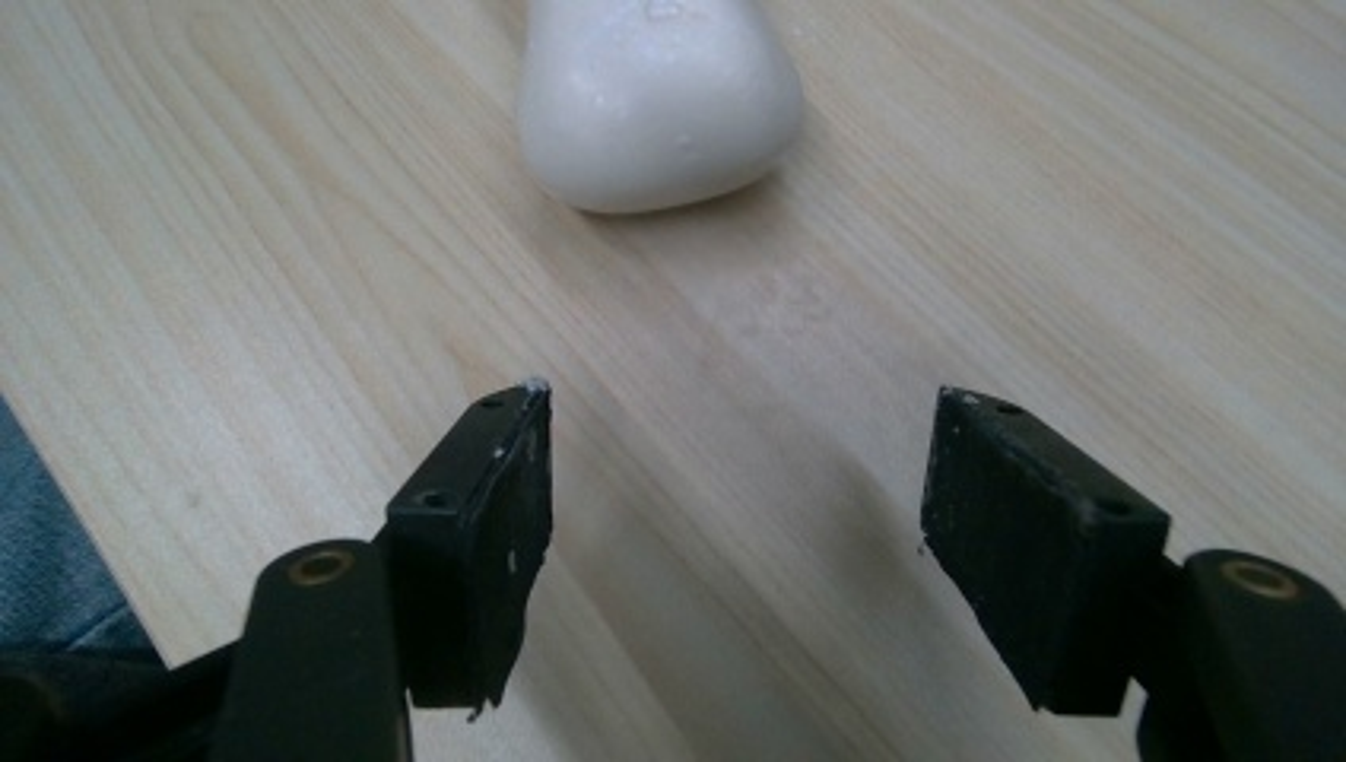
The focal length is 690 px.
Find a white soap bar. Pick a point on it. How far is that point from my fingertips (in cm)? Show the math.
Where the fingertips would meet: at (726, 420), depth ~ 11.2 cm
White soap bar: at (661, 96), depth ~ 11.4 cm
Ahead = object depth - fingertip depth = 11.4 - 11.2 = 0.2 cm
Right of the fingertips ~ -1.0 cm
Down from the fingertips ~ -5.3 cm
Distance = sqrt(ahead**2 + right**2 + down**2) = sqrt(0.2**2 + (-1.0)**2 + (-5.3)**2) = 5.4 cm
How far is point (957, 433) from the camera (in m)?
0.09
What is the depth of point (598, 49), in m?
0.12
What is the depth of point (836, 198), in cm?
14.0
